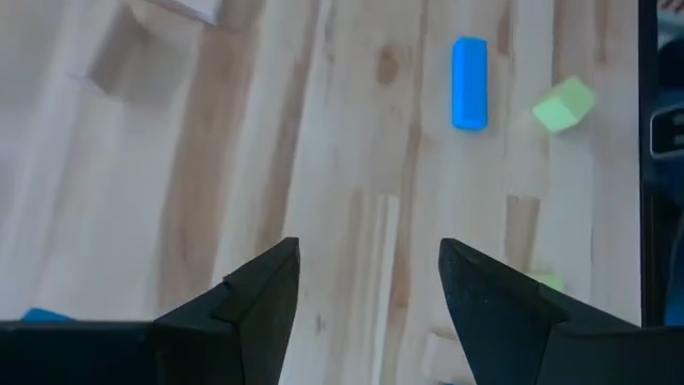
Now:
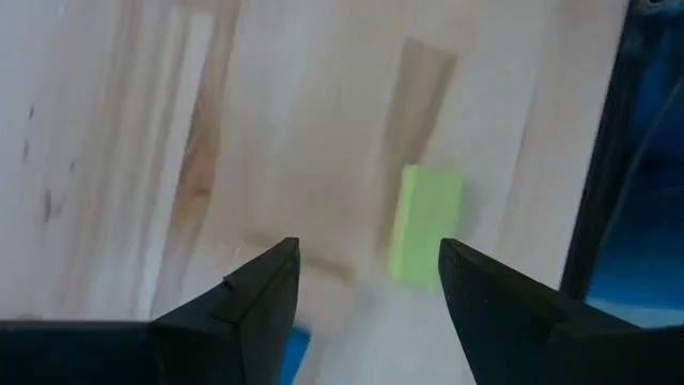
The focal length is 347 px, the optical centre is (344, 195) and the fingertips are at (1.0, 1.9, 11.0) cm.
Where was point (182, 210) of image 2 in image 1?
[392, 317]
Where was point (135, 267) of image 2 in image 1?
[368, 361]
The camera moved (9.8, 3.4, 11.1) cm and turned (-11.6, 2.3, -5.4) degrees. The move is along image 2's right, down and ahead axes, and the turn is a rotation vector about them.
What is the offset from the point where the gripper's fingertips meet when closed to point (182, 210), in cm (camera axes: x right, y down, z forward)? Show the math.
In image 1: (392, 317)
Lens distortion: small
Without the rotation = (392, 317) rotated by (11.6, -2.3, 5.4) degrees = (368, 245)
Parallax in x = 368 - 182 = 186 px
Pixels from centre = 368 - 344 = 24 px
Depth = (focal length * move right - pixels from centre * move ahead) / parallax = (347 * 9.8 - 24 * 11.1) / 186 = (3400.6 - 266.4) / 186 = 3134.2 / 186 = 16.9 cm
Right of the camera = (x - centre x) * depth / focal length = (182 - 344) * 16.9 / 347 = -7.9 cm
Down from the camera = (y - centre y) * depth / focal length = (210 - 195) * 16.9 / 347 = 0.7 cm
From the fingertips = (right, down, depth) - fingertips = (-7.9, 0.7, 16.9) - (1.0, 1.9, 11.0) = (-8.9, -1.2, 5.9) cm
Would the fingertips close on that exact spot? no
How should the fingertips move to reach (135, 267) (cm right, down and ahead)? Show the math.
In image 1: (368, 361)
Lens distortion: small
Without the rotation = (368, 361) rotated by (11.6, -2.3, 5.4) degrees = (341, 282)
Parallax in x = 341 - 135 = 206 px
Pixels from centre = 341 - 344 = -3 px
Depth = (focal length * move right - pixels from centre * move ahead) / parallax = (347 * 9.8 - (-3) * 11.1) / 206 = (3400.6 - (-33.3)) / 206 = 3433.9 / 206 = 16.7 cm
Right of the camera = (x - centre x) * depth / focal length = (135 - 344) * 16.7 / 347 = -10.1 cm
Down from the camera = (y - centre y) * depth / focal length = (267 - 195) * 16.7 / 347 = 3.5 cm
From the fingertips = (right, down, depth) - fingertips = (-10.1, 3.5, 16.7) - (1.0, 1.9, 11.0) = (-11.1, 1.6, 5.7) cm
Would the fingertips close on that exact spot? no
